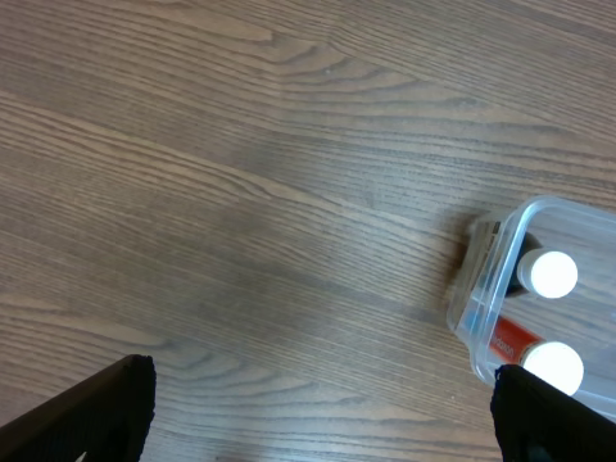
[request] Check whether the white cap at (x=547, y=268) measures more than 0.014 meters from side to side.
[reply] Yes.
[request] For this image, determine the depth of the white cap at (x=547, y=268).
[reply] Somewhere near 25.7 centimeters.
